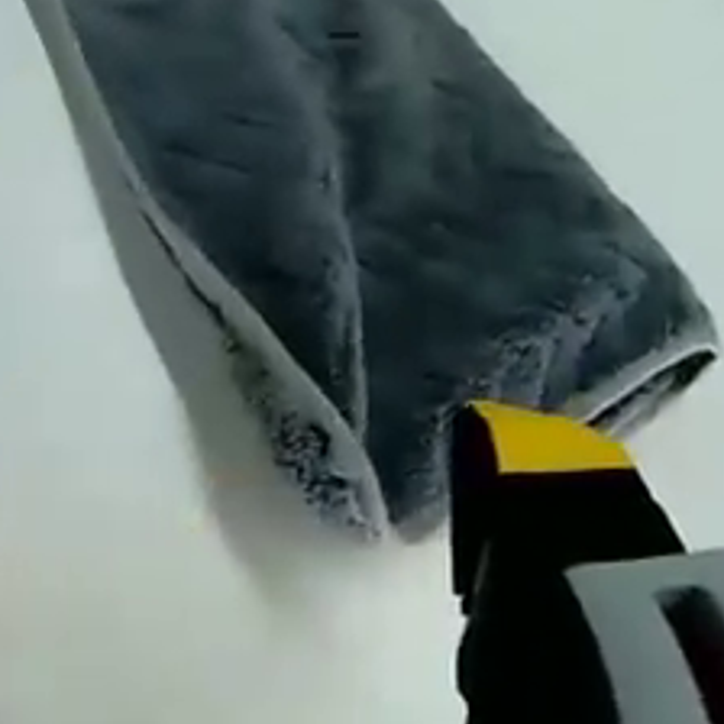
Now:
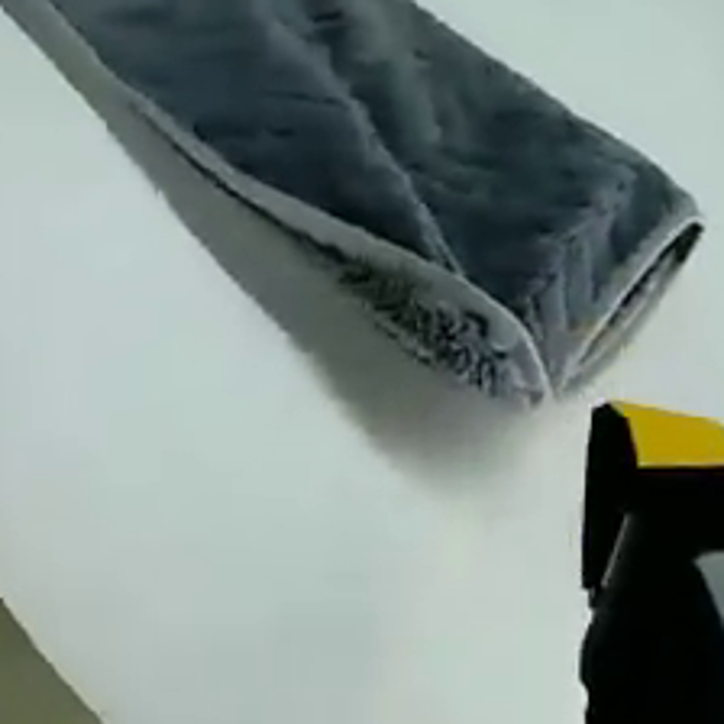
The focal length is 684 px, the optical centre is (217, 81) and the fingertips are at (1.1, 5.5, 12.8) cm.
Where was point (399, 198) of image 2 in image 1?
[324, 262]
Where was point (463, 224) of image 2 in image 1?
[405, 303]
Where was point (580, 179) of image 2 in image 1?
[573, 273]
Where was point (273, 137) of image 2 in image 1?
[218, 167]
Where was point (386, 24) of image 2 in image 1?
[409, 46]
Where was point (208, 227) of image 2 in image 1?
[131, 258]
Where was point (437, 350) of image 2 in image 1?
[280, 458]
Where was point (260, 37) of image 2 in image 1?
[249, 49]
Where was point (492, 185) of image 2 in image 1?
[469, 258]
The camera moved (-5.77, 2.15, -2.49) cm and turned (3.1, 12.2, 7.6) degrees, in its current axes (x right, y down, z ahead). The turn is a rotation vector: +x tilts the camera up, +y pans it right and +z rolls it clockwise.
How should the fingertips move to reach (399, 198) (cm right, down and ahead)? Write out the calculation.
In image 1: (324, 262)
Lens distortion: small
Without the rotation = (324, 262) rotated by (-3.1, -12.2, -7.6) degrees = (204, 293)
Disparity in x = 204 - 399 = -195 px
Pixels from centre = 204 - 217 = -13 px
Depth = (focal length * move right - pixels from centre * move ahead) / disparity = (684 * (-5.77) - (-13) * (-2.49)) / (-195) = (-3946.68 - 32.37) / (-195) = -3979.05 / (-195) = 20.4 cm
Right of the camera ~ 5.6 cm
Down from the camera ~ 3.6 cm
From the fingertips = (right, down, depth) - fingertips = (5.6, 3.6, 20.4) - (1.1, 5.5, 12.8) = (4.5, -1.9, 7.6) cm
Between the fingers? no
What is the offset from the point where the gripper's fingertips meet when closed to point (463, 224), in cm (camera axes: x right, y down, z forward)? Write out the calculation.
In image 1: (405, 303)
Lens distortion: significant, but it mostly cancels in the depth
Without the rotation = (405, 303) rotated by (-3.1, -12.2, -7.6) degrees = (286, 318)
Disparity in x = 286 - 463 = -177 px
Pixels from centre = 286 - 217 = 69 px
Depth = (focal length * move right - pixels from centre * move ahead) / disparity = (684 * (-5.77) - 69 * (-2.49)) / (-177) = (-3946.68 - (-171.81)) / (-177) = -3774.87 / (-177) = 21.3 cm
Right of the camera ~ 8.2 cm
Down from the camera ~ 4.8 cm
From the fingertips = (right, down, depth) - fingertips = (8.2, 4.8, 21.3) - (1.1, 5.5, 12.8) = (7.1, -0.7, 8.5) cm
Between the fingers? no
